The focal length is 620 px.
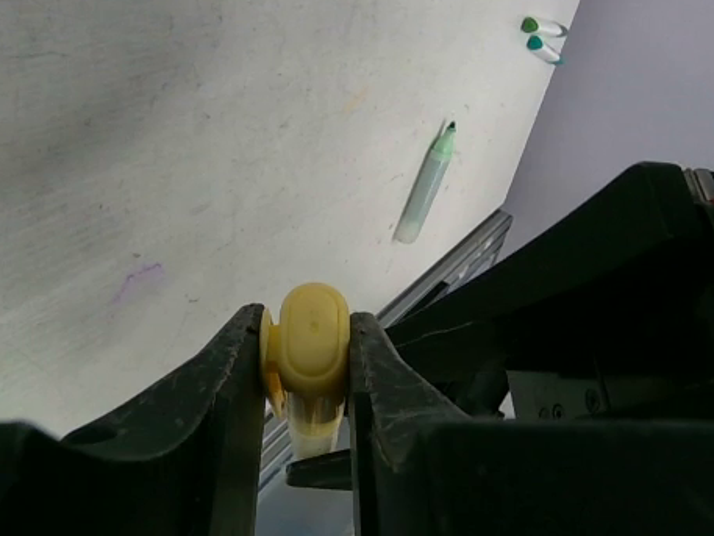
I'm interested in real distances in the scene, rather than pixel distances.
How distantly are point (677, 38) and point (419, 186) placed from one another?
374 mm

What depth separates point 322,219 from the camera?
0.380 meters

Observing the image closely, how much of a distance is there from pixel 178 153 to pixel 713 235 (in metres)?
0.188

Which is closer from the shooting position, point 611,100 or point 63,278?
point 63,278

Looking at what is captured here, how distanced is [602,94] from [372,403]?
28.04 inches

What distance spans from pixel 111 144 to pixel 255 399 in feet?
0.420

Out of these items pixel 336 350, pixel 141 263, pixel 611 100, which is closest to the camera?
pixel 336 350

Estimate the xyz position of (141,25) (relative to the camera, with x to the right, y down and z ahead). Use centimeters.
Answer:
(-7.1, -8.0, 19.8)

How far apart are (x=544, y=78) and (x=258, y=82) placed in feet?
1.604

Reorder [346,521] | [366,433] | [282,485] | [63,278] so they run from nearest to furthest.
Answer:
[366,433] → [63,278] → [282,485] → [346,521]

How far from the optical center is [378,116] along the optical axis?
37.8 cm

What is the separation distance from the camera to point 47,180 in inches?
7.70

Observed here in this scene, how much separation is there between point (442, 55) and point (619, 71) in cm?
36.8

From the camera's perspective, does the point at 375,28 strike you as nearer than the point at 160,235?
No

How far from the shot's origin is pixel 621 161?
0.731 metres

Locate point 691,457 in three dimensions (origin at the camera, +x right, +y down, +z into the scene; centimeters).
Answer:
(1.8, 1.0, 3.4)

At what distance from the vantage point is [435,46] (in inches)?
15.58

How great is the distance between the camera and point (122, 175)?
0.730ft

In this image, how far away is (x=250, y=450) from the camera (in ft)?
0.393

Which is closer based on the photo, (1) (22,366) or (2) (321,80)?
(1) (22,366)

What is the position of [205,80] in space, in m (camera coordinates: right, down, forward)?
(-0.059, -0.073, 0.235)

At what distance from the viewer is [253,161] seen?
0.288m

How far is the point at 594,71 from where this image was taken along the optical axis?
2.298ft
